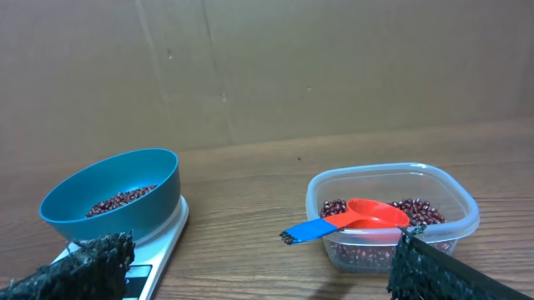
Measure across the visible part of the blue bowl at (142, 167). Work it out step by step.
Physical size ≈ 16.5 cm
Edge pixels: (43, 201), (179, 191)
Size in pixels = √((179 − 43)² + (201 − 191)²) = 136 px
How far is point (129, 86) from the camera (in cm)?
62.5
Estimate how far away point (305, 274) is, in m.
0.297
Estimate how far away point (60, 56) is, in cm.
61.3
